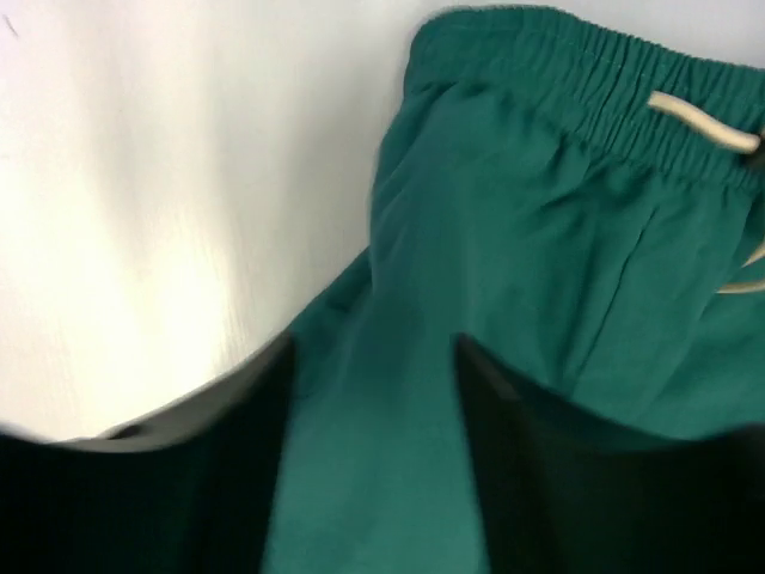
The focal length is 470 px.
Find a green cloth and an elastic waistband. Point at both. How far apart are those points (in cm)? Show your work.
Green cloth: at (556, 221), depth: about 21.8 cm
Elastic waistband: at (588, 77), depth: about 20.4 cm
Gap across the image: about 6.2 cm
Depth gap = 21.8 - 20.4 = 1.4 cm
Total distance = sqrt(gap across the image^2 + depth gap^2) = sqrt(6.2^2 + 1.4^2) = 6.4 cm
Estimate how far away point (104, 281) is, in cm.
27.8
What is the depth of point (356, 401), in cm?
19.8
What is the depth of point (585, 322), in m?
0.220
